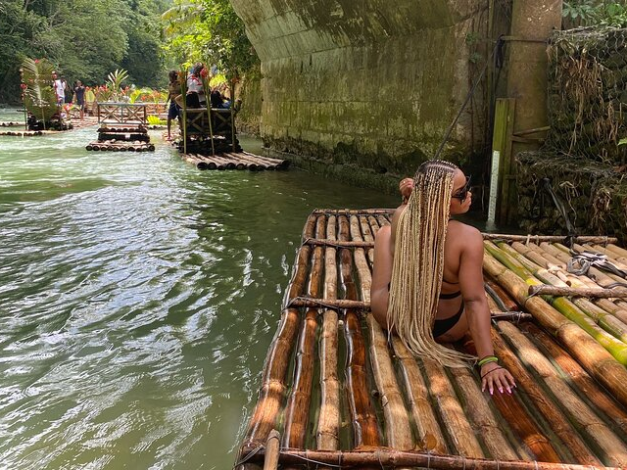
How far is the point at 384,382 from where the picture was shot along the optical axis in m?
2.57

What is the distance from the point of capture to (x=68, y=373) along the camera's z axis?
352 centimetres

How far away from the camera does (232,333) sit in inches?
163

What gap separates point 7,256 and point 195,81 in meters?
9.05

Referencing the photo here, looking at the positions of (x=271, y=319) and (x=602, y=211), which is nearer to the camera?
(x=271, y=319)

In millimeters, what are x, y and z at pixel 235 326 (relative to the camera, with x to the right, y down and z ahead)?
(-593, 698, 4267)

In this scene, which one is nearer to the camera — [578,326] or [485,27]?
[578,326]

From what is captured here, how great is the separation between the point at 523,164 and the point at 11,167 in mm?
10116

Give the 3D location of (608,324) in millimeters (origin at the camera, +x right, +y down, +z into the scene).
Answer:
(1611, 489, 3011)

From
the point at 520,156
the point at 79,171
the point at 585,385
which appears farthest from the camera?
the point at 79,171

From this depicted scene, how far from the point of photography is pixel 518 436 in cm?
218

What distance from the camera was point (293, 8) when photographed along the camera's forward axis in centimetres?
1080

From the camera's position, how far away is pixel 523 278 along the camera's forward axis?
3824mm

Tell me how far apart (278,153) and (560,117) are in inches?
323

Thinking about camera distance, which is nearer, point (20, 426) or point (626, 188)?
point (20, 426)

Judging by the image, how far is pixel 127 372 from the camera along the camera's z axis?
11.6ft

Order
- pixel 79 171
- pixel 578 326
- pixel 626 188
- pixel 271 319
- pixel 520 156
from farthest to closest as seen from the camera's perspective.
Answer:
1. pixel 79 171
2. pixel 520 156
3. pixel 626 188
4. pixel 271 319
5. pixel 578 326

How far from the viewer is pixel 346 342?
10.2ft

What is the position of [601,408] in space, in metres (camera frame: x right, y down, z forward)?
(1.22, 0.74, 2.35)

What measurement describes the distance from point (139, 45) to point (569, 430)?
54.3 metres

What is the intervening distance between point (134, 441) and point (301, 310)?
1202 millimetres

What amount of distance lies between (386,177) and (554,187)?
3.43m

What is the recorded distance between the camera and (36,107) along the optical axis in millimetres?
19315
